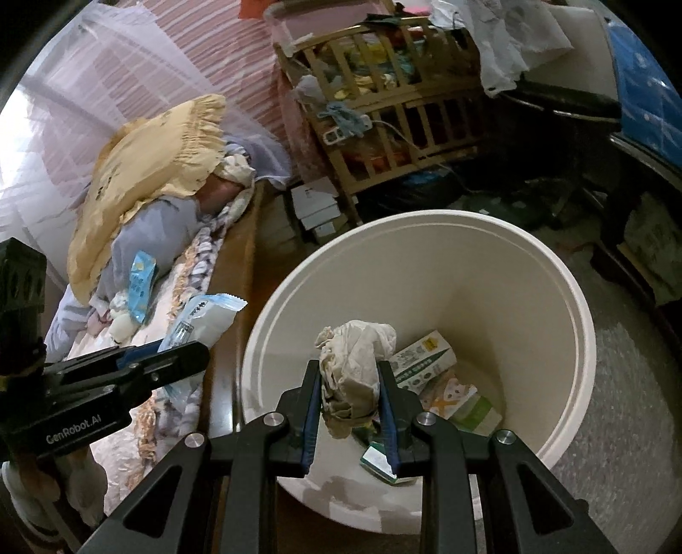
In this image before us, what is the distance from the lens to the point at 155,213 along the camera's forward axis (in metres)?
0.387

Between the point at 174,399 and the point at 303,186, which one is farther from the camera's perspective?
the point at 303,186

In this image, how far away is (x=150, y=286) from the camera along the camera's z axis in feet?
1.201

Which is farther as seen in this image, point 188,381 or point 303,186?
point 303,186

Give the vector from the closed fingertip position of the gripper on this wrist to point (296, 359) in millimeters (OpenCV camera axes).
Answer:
(-47, 19, 120)

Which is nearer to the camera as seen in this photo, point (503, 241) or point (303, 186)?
point (503, 241)

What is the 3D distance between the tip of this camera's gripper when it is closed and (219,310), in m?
0.087

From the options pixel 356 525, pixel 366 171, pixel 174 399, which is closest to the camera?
pixel 356 525

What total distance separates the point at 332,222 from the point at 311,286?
881 mm

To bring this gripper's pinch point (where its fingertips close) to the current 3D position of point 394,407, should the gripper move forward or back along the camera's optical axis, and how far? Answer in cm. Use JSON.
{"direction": "back", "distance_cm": 4.3}

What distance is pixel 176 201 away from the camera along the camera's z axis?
37.9 centimetres

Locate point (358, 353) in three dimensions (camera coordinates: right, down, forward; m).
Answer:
(0.007, 0.022, 0.110)

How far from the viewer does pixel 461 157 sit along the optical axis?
883 mm

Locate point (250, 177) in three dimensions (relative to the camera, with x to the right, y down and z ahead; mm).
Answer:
(-190, -256, 473)

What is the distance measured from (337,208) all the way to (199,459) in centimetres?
107.8

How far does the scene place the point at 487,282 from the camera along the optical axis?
0.247 metres

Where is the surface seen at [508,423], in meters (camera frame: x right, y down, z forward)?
(0.218, 0.160, 0.270)

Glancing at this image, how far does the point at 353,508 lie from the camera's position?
4.22 inches

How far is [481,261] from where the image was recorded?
237 mm

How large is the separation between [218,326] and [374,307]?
201mm

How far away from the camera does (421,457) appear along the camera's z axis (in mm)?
65

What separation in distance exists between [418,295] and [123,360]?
304mm

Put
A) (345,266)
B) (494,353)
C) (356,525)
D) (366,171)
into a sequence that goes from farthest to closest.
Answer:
1. (366,171)
2. (494,353)
3. (345,266)
4. (356,525)

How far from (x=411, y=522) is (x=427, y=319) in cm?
27.8

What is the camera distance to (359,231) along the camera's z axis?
26.4cm

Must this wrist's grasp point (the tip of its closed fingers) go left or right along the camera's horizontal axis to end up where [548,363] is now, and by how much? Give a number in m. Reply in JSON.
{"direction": "right", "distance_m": 0.167}

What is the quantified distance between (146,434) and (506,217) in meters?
1.087
